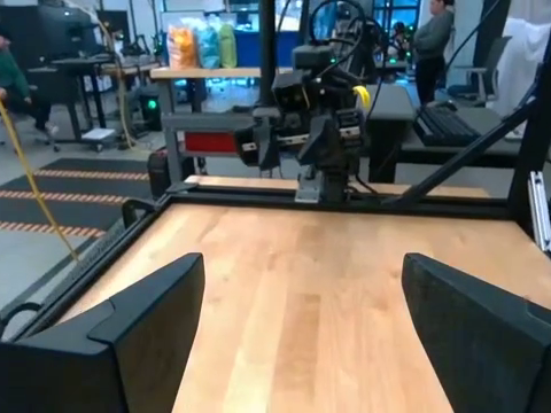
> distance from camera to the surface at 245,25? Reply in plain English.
The scene depth at the surface at 245,25 is 8 feet.
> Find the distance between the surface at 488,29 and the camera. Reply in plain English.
The surface at 488,29 appears at a camera distance of 16 feet.
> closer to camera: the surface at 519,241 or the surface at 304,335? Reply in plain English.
Of the surface at 304,335 and the surface at 519,241, the one nearer the lens is the surface at 304,335.
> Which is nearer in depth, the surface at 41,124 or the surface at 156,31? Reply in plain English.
Of the surface at 41,124 and the surface at 156,31, nearest the camera position is the surface at 41,124.
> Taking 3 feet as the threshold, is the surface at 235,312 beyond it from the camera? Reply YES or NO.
NO.
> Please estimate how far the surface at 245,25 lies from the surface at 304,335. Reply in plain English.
The segment joining the surface at 245,25 and the surface at 304,335 has a length of 8 feet.
